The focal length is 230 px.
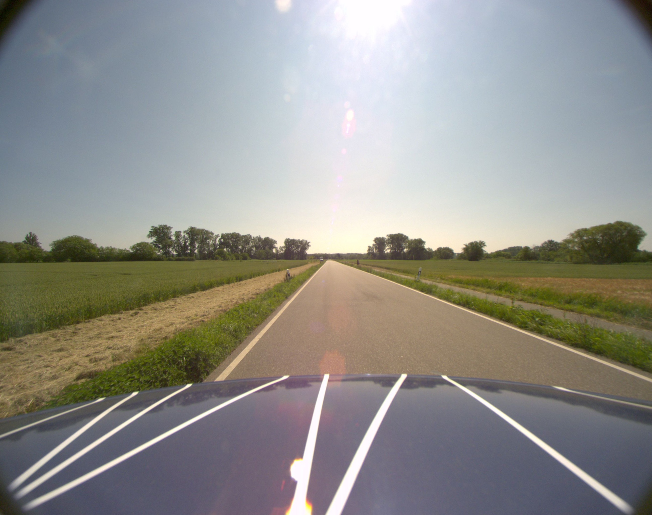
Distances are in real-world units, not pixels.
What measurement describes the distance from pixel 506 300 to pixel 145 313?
15.5 metres

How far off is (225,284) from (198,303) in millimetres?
6271

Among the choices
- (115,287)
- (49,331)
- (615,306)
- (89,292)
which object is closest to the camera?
(49,331)

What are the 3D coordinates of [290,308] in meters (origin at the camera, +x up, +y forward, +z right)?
(-1.63, 7.73, -1.25)

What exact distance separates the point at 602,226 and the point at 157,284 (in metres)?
126

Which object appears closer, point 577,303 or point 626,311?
point 626,311

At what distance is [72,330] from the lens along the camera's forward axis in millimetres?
7077

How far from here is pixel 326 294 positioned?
420 inches

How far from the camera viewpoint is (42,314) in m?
7.27

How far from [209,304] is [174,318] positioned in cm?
239

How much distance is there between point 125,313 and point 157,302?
1.79 m

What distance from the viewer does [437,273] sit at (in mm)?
23730

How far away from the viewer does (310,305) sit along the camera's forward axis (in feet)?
26.3

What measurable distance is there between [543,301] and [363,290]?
7538 mm

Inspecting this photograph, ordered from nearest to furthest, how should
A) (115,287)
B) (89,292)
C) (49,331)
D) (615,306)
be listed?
(49,331) → (615,306) → (89,292) → (115,287)

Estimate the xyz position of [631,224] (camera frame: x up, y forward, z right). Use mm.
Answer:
(11801, 76942, 102121)

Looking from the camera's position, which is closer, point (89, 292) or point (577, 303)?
point (577, 303)

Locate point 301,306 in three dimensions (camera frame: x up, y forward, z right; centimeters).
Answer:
(-162, 805, -91)

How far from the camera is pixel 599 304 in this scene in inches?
318

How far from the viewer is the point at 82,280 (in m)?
19.3

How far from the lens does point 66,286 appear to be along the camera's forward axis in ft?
49.6

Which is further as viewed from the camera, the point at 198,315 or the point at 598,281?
the point at 598,281

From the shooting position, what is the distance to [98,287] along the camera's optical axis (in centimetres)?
1460
